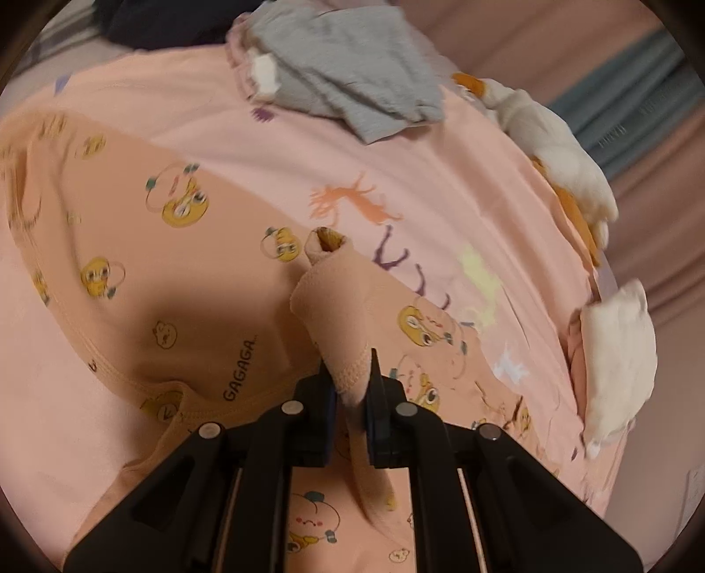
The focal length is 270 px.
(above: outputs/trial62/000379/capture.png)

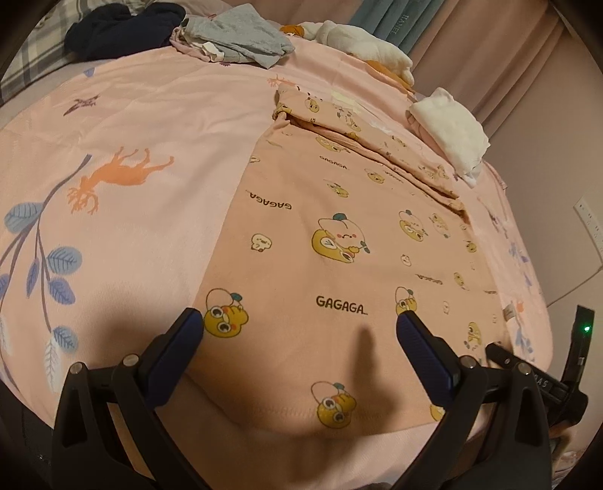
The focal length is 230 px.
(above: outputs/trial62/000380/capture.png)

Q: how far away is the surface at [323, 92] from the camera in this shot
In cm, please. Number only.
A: 41.2
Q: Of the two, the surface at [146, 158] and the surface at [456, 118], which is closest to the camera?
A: surface at [146, 158]
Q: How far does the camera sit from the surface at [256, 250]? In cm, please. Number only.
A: 13.3
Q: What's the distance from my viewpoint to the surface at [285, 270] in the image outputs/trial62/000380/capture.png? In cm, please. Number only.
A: 13.3
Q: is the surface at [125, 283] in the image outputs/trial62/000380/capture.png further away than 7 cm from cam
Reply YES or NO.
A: YES
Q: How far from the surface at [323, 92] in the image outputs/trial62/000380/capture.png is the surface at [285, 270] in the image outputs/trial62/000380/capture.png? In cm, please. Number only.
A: 44.3
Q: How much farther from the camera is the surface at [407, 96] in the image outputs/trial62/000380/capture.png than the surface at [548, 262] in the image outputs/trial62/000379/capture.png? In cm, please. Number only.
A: 24.2
